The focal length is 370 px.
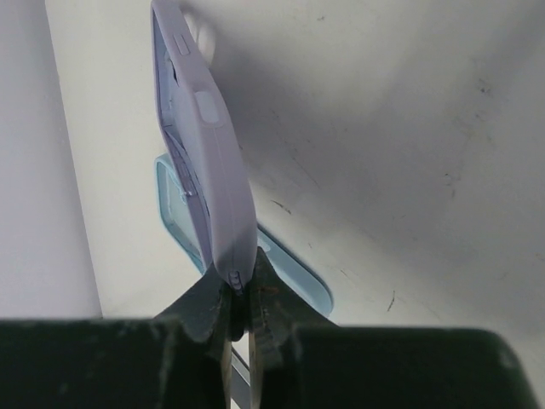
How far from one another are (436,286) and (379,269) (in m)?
0.024

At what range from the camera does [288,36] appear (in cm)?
14.1

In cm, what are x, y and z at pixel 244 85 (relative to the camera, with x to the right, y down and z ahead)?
(-1.3, -5.4, 16.8)

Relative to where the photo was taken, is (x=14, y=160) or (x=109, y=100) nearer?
(x=109, y=100)

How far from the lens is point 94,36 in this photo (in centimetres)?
25.4

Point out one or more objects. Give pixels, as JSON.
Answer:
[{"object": "lavender case", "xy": [206, 145]}, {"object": "light blue case", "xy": [295, 285]}]

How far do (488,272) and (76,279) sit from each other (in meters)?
0.730

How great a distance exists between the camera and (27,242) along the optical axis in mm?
518

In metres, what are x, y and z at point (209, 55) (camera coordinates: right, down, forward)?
(-0.031, -0.072, 0.176)

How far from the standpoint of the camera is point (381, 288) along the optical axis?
0.165m

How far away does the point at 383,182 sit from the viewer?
14.0cm

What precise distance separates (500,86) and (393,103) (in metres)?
0.031

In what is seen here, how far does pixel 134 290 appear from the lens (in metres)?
0.508

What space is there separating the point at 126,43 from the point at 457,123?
0.662 ft

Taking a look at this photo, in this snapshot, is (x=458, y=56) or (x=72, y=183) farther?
(x=72, y=183)

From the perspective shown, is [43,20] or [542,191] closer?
[542,191]

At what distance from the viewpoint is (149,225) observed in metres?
0.344

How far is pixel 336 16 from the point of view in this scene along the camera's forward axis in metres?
0.124
